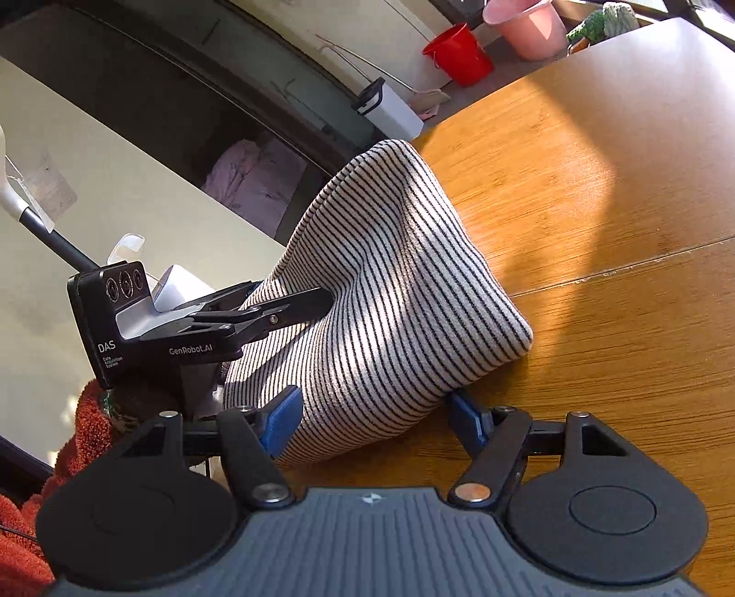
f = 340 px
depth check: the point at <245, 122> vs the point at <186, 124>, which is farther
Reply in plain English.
Comparing how far the point at <245, 122> and the point at <186, 124> are from the camera, the farther is the point at <245, 122>.
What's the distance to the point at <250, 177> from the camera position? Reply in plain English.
The point at <250, 177> is at a depth of 1.84 m.
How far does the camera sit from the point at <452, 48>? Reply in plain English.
The estimated depth of the point at <452, 48> from the camera is 1.44 m.
